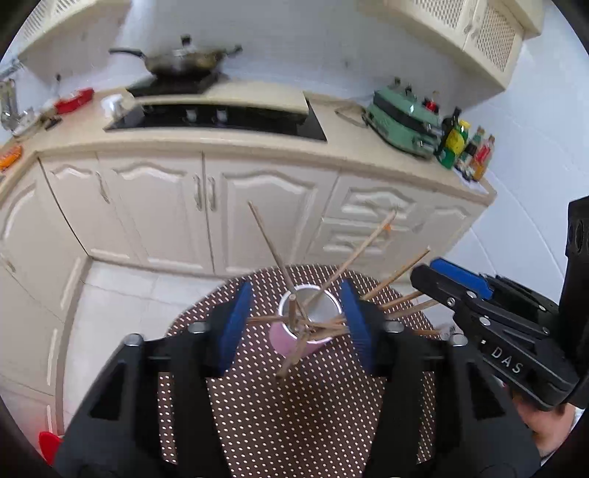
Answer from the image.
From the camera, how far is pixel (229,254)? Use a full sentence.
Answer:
From where the picture was taken, pixel (229,254) is about 92.5 cm away.
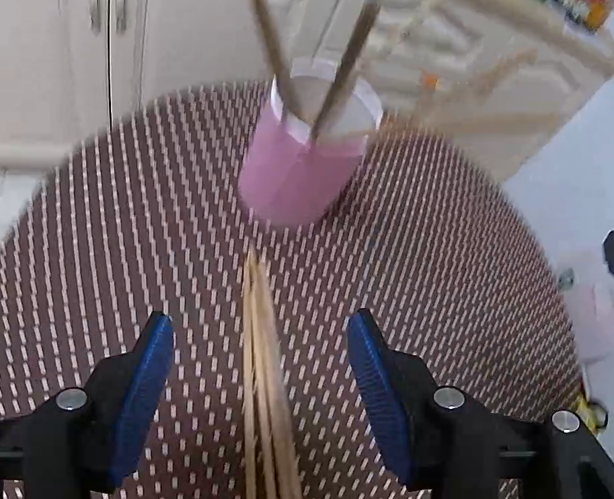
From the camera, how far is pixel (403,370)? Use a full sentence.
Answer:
From where the picture was taken, pixel (403,370) is about 9.3 cm away.
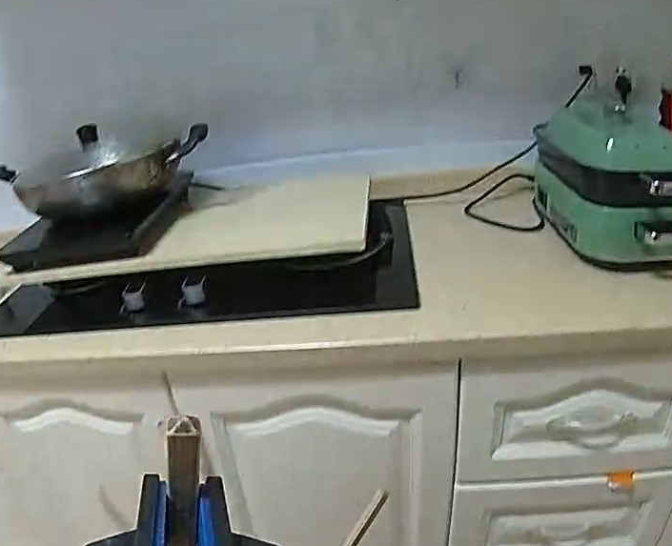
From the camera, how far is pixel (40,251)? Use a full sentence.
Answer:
From where the picture was taken, pixel (40,251) is about 87.4 cm away.
